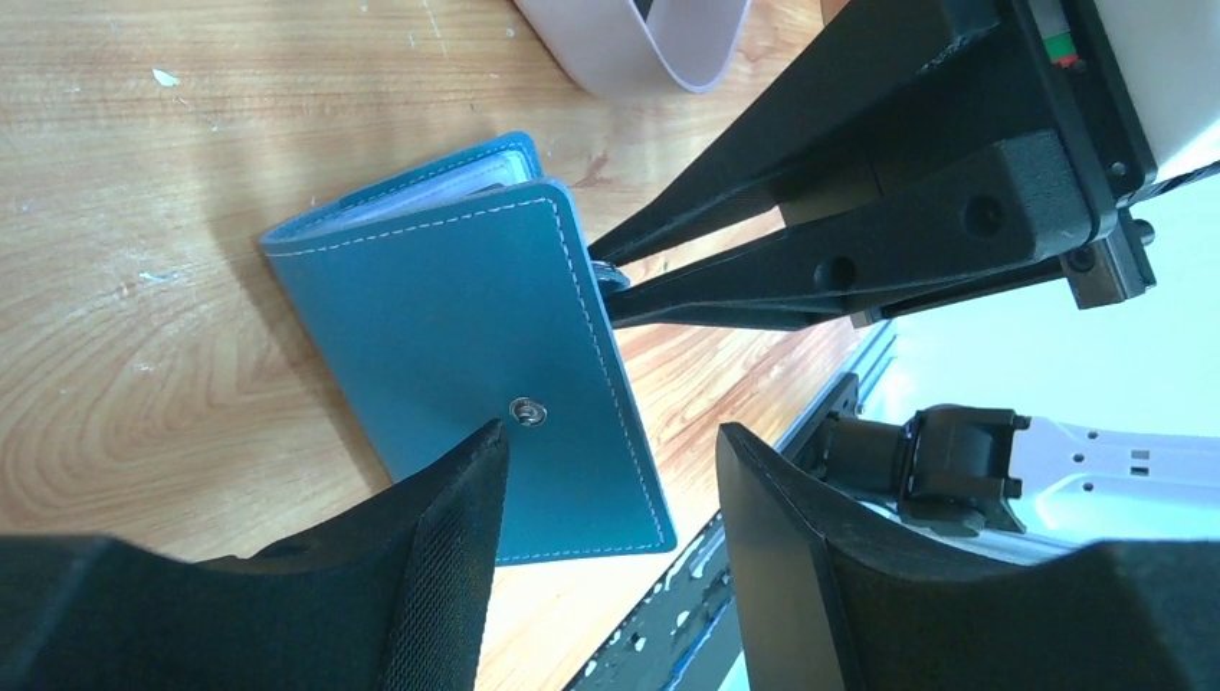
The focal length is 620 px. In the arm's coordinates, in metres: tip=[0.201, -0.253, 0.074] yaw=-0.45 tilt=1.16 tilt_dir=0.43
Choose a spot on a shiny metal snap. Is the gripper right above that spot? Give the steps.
Shiny metal snap: at (527, 411)
Going straight down, the gripper lands at: (618, 429)
Offset right in the image ≈ -0.017 m
Offset up in the image ≈ 0.005 m
Image right, in the arm's axes = (cos(yaw), sin(yaw)) = (cos(-0.45), sin(-0.45)) = (0.900, -0.435)
Image up, in the arm's axes = (-sin(yaw), cos(yaw)) = (0.435, 0.900)
Move = offset right · image right + offset up · image up = -0.017 · (0.900, -0.435) + 0.005 · (0.435, 0.900) = (-0.013, 0.012) m
New position = tip + move = (0.201, -0.253) + (-0.013, 0.012) = (0.188, -0.241) m
Length of the move = √((-0.013)² + 0.012²) = 0.018 m
Lined up (within 0.02 m)? 0.018 < 0.02, so yes
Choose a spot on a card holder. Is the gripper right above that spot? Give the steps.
Card holder: at (433, 269)
Going straight down, the gripper lands at: (618, 429)
Offset right in the image ≈ -0.037 m
Offset up in the image ≈ 0.037 m
Image right, in the arm's axes = (cos(yaw), sin(yaw)) = (cos(-0.45), sin(-0.45)) = (0.900, -0.435)
Image up, in the arm's axes = (-sin(yaw), cos(yaw)) = (0.435, 0.900)
Move = offset right · image right + offset up · image up = -0.037 · (0.900, -0.435) + 0.037 · (0.435, 0.900) = (-0.017, 0.049) m
New position = tip + move = (0.201, -0.253) + (-0.017, 0.049) = (0.184, -0.204) m
Length of the move = √((-0.017)² + 0.049²) = 0.052 m
Lined up (within 0.02 m)? 0.052 ≥ 0.02, so no
